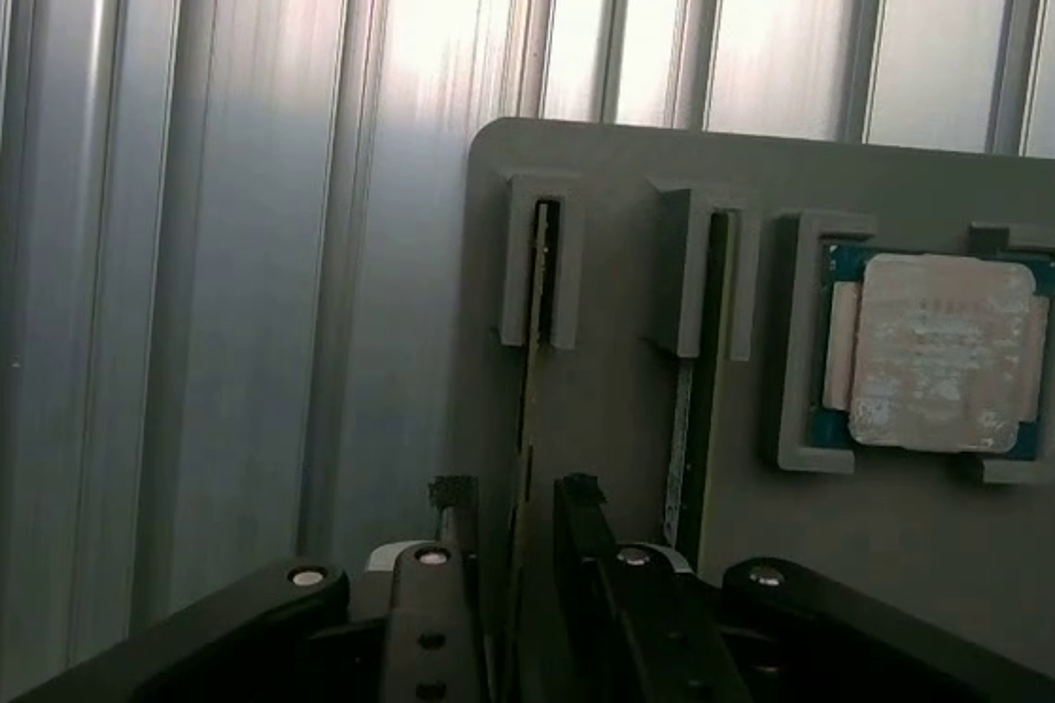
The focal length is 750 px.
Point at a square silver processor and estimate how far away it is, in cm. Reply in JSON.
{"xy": [940, 373], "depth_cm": 16.3}
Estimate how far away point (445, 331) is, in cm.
18.0
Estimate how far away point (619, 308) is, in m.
0.174
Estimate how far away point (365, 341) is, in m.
0.180
